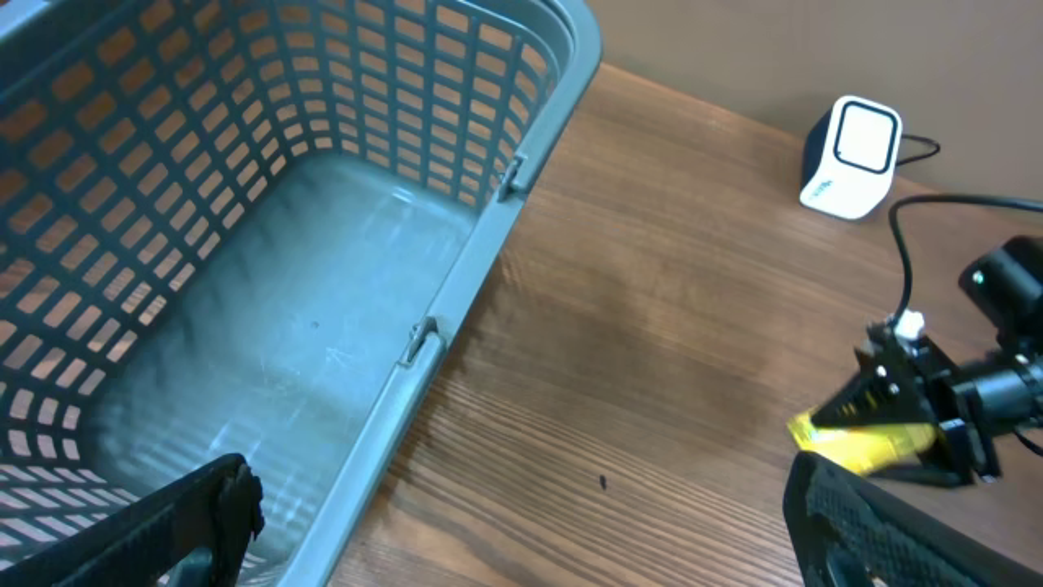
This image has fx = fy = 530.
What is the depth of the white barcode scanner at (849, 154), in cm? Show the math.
Actual size: about 14.6 cm
Opposite edges: (835, 216), (864, 97)
Size in pixels = sqrt((864 - 835)^2 + (216 - 97)^2) = 122 px
Depth = focal length * actual size / size in pixels = 530 * 14.6 / 122 = 63.4 cm
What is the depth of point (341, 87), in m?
0.482
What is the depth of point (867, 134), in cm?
63.5
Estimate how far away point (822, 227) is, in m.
0.663
